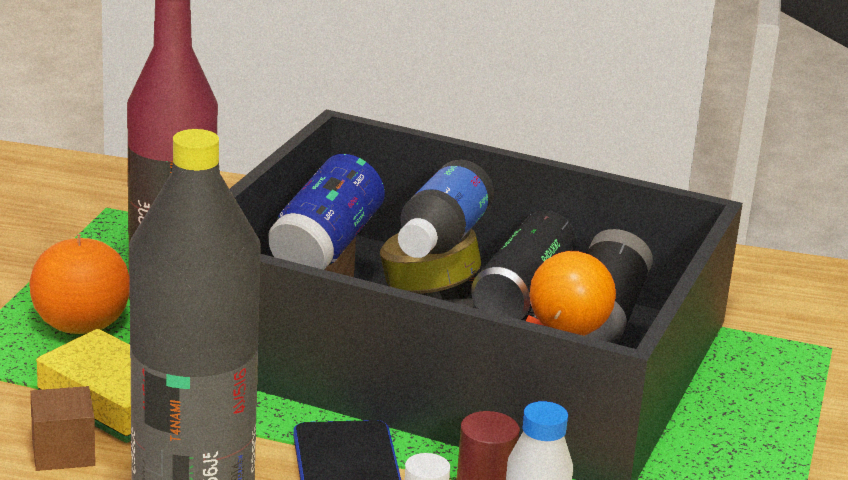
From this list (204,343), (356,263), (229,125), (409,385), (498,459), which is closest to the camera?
(204,343)

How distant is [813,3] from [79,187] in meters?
3.03

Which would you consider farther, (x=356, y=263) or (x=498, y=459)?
(x=356, y=263)

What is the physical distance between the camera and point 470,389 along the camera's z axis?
1.45 meters

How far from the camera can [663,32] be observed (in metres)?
2.58

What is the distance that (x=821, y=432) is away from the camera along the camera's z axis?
1.53 meters

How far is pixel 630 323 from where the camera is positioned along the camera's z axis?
1.66m

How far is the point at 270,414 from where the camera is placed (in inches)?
59.01

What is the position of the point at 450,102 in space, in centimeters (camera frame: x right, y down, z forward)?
(3.8, -19.8, 269.1)

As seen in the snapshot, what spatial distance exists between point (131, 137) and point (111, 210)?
0.25 meters

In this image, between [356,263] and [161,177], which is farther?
[356,263]

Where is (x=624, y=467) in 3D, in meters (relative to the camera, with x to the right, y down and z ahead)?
(0.153, 0.173, 1.422)

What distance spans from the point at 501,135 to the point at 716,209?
42.93 inches

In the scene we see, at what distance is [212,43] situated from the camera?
2720 millimetres

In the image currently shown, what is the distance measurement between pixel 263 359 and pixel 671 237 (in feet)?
1.28

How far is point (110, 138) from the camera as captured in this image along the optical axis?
2822 millimetres

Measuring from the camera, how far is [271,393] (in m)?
1.52
